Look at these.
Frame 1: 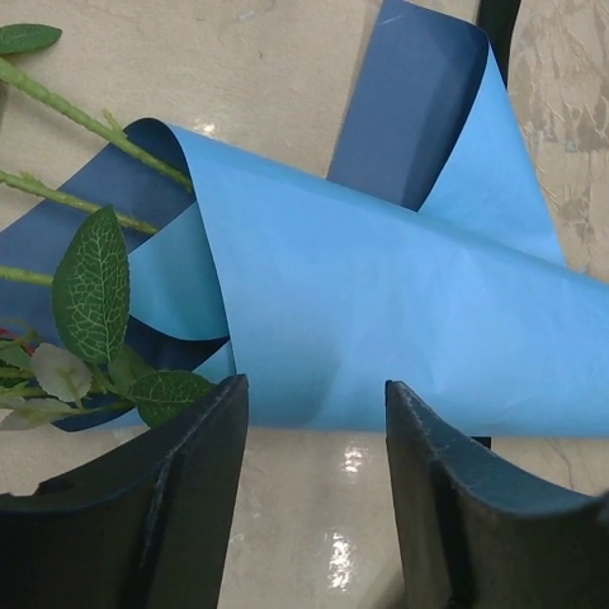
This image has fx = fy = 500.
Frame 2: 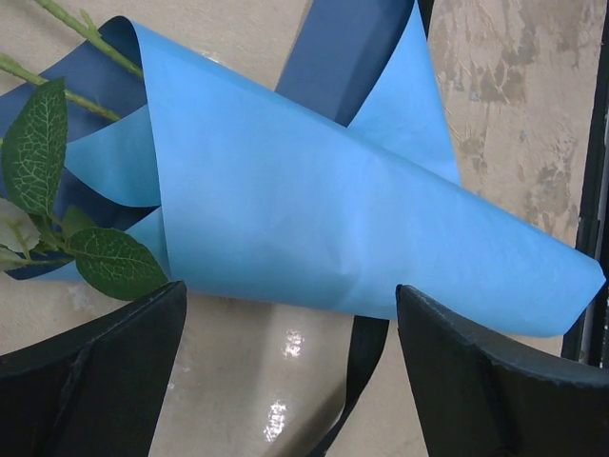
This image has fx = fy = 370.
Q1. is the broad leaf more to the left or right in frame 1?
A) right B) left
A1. B

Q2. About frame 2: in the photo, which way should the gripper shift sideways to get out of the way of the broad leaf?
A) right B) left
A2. A

